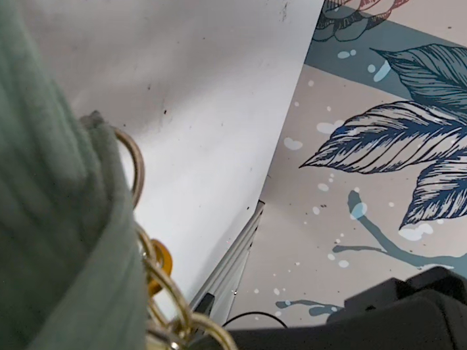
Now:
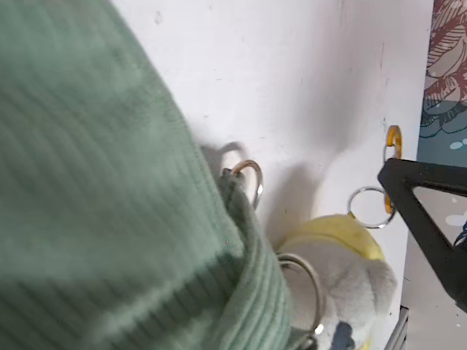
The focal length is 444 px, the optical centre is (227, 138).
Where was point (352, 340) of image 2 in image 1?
moved
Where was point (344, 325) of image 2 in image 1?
moved
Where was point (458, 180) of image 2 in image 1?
moved
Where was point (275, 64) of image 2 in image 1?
out of view
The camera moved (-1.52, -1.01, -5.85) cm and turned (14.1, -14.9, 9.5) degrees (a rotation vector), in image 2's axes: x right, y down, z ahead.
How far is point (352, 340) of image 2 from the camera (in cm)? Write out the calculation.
Same point in image 1: it moved, so can't triangulate
Estimated depth ≈ 18.4 cm
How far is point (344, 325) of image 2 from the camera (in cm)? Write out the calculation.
Same point in image 1: it moved, so can't triangulate
Estimated depth ≈ 18.1 cm
